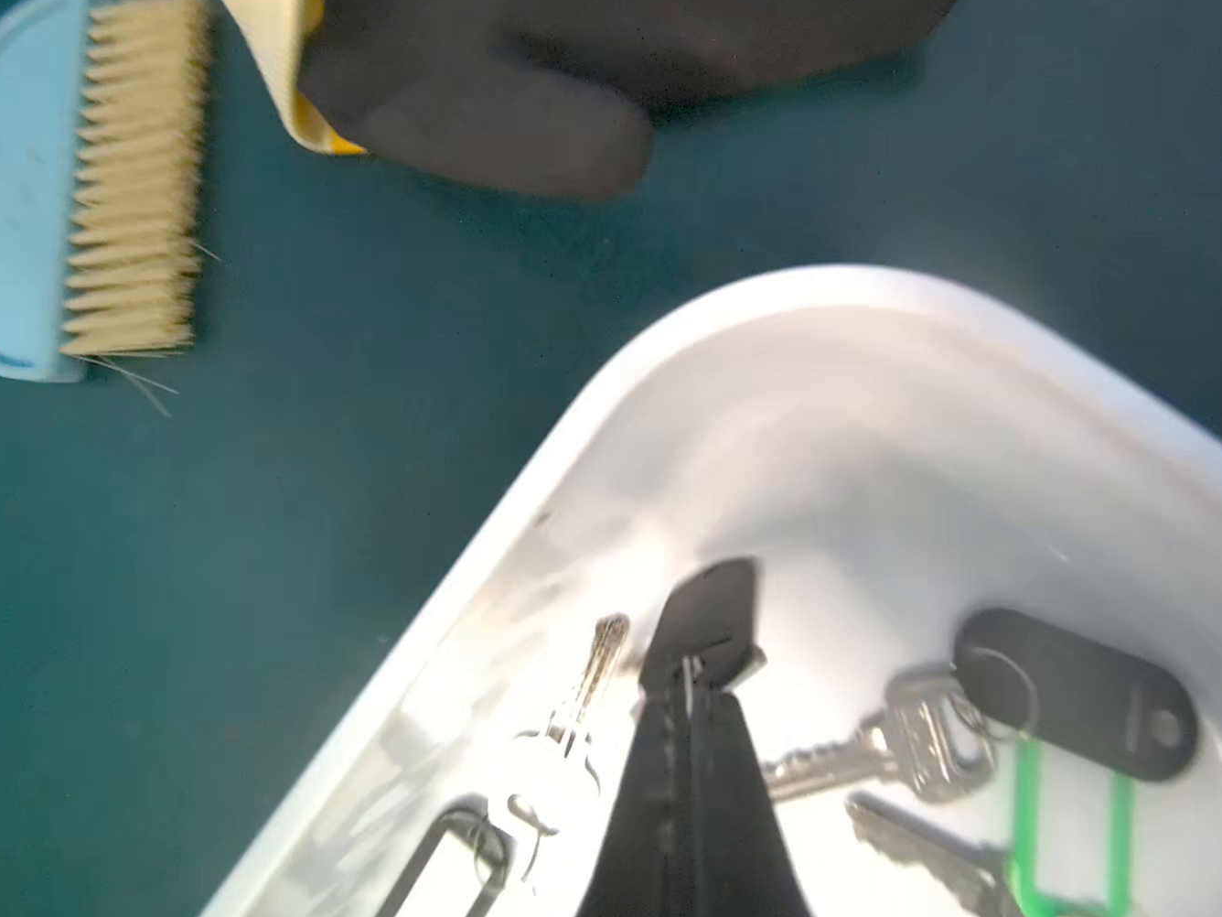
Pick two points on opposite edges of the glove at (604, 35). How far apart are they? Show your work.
True size ≈ 16.1 cm
Edges: (246, 35), (926, 35)
Size in pixels = 926 - 246 = 680 px
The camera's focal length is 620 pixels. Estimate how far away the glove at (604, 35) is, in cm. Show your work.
Depth = focal length * true size / size in pixels = 620 * 16.1 / 680 = 14.7 cm
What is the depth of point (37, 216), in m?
0.190
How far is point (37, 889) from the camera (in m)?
0.170
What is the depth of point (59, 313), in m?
0.183
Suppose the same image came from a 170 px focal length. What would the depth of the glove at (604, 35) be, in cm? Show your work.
Depth = focal length * true size / size in pixels = 170 * 16.1 / 680 = 4.0 cm
